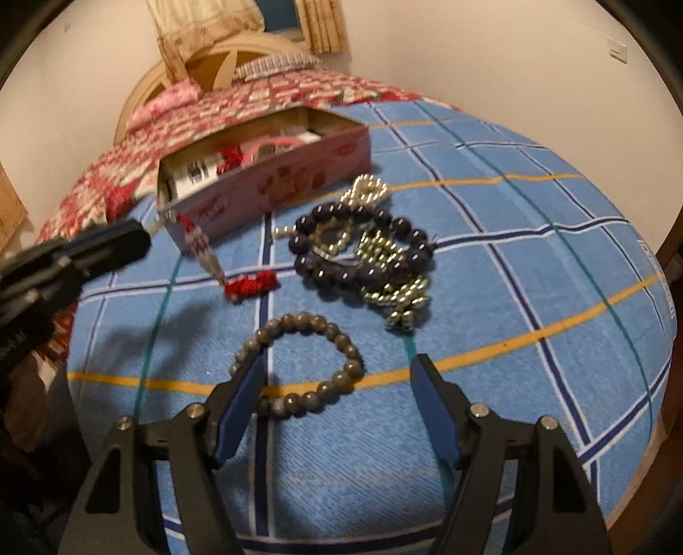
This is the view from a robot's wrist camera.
[request] Could you figure out which of the surface at (463, 333) and the surface at (398, 129) is farther away?
Options: the surface at (463, 333) | the surface at (398, 129)
[reply] the surface at (398, 129)
[request] What's the camera's distance to the surface at (450, 385)?
Options: 36.8 cm | 13.9 cm | 22.6 cm | 8.5 cm
[reply] 8.5 cm
[request] Estimate depth: the surface at (319, 95).
Options: 96.0 cm | 47.4 cm
[reply] 47.4 cm
[request] Is the surface at (270, 349) further away from the camera than the surface at (380, 224)?
Options: No | Yes
[reply] No
[request] Can you measure the surface at (463, 333) to the surface at (398, 129)?
Options: 52.1 cm | 28.5 cm
[reply] 28.5 cm
